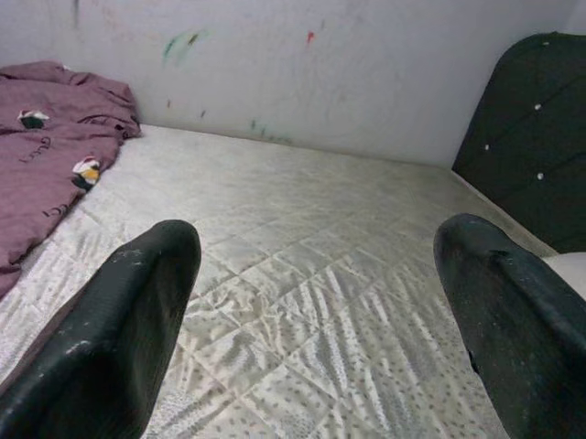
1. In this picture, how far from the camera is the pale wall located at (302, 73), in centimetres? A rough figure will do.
129 cm.
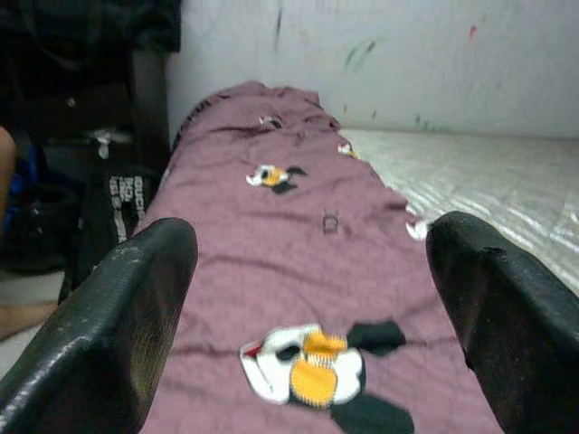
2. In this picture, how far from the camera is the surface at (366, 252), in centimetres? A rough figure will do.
49 cm.
